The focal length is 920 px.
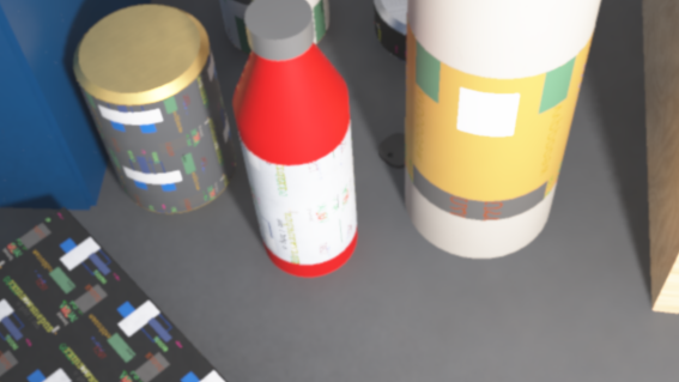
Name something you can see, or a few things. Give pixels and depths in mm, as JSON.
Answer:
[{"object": "box", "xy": [76, 381], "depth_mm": 471}, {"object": "can", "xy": [157, 107], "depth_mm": 484}, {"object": "bottle", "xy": [296, 139], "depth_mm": 433}]

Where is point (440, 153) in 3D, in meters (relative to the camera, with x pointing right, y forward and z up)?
(0.052, 0.472, 0.019)

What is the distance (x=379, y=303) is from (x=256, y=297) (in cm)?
7.0

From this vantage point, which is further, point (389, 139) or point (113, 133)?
point (389, 139)

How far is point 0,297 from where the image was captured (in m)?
0.502

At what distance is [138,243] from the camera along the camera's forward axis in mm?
556

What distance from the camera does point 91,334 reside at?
48.6 cm

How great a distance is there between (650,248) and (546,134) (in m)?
0.127

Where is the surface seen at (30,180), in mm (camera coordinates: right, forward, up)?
(-185, 549, 6)

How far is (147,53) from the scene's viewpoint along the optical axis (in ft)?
1.622

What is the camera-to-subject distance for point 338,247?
1.710ft

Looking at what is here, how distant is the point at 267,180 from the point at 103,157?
16.7cm

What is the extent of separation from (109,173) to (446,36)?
0.273m

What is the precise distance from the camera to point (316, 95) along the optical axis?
1.398ft

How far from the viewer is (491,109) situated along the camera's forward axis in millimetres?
429

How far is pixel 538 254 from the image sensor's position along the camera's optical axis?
1.762 feet

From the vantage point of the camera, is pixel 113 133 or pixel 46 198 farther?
pixel 46 198
